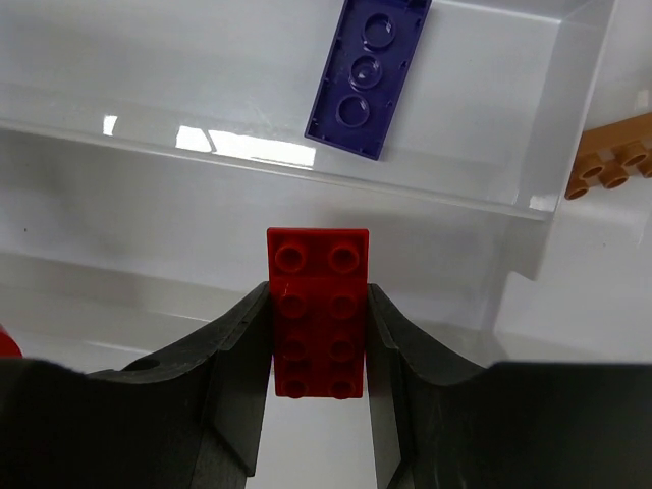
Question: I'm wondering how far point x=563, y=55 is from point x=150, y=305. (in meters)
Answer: ~0.211 meters

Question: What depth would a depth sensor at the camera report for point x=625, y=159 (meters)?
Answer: ~0.149 meters

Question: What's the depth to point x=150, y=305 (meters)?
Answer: ~0.192 meters

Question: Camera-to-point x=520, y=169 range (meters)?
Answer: ~0.174 meters

